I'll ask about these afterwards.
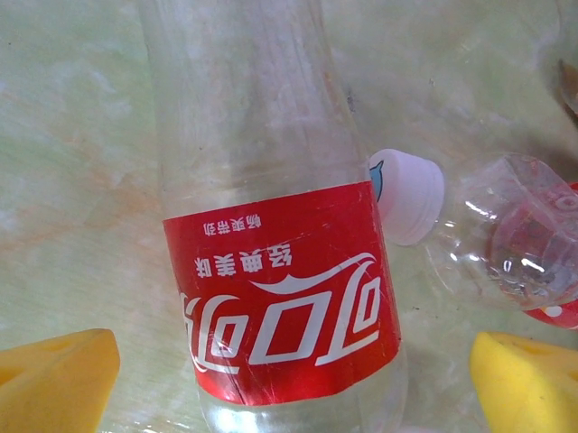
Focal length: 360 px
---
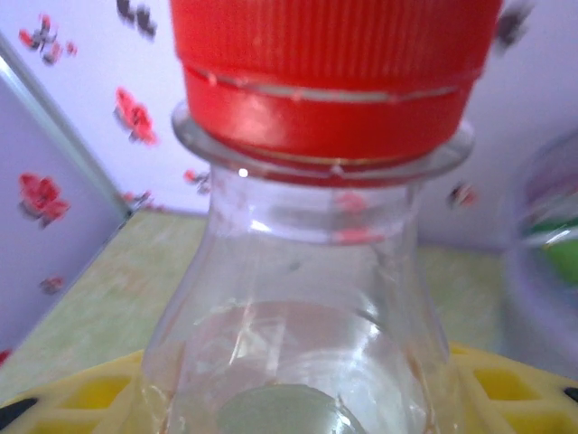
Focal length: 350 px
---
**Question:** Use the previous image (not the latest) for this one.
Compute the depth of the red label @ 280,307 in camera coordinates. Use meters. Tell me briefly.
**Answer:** The depth is 0.08 m.

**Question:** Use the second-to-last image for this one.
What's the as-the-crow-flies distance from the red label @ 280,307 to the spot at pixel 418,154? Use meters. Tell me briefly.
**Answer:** roughly 0.12 m

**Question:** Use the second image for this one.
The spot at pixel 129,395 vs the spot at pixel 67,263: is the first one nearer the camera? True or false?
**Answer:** True.

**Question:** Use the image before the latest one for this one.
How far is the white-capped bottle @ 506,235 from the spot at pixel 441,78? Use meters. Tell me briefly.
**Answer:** Roughly 0.09 m.

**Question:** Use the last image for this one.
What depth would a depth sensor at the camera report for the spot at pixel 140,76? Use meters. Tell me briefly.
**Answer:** 0.57 m.

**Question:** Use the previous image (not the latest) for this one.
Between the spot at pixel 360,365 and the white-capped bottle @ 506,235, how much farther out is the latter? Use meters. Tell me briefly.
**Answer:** My estimate is 0.04 m.

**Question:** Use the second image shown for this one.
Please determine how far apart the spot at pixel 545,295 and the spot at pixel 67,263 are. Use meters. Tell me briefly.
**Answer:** Just about 0.87 m.

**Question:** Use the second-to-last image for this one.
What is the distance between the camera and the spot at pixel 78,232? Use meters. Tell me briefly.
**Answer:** Somewhere near 0.12 m.

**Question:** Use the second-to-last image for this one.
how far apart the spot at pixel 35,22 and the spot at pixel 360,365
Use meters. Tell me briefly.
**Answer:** My estimate is 0.14 m.

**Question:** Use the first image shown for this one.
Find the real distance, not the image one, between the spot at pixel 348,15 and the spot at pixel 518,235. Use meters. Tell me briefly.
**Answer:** It comes to 0.11 m.

